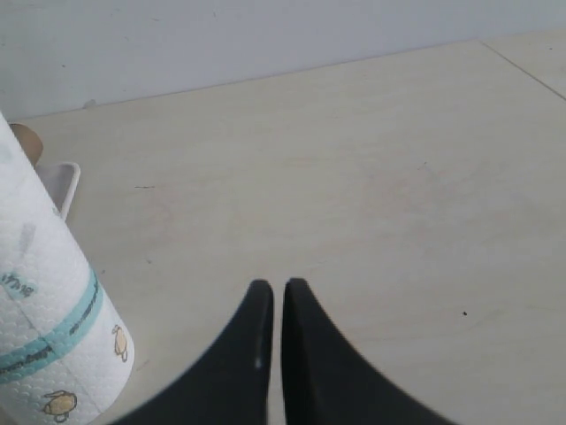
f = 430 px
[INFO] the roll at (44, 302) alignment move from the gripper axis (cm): 12.0 left; 5.9 down
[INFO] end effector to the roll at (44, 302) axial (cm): 9.1
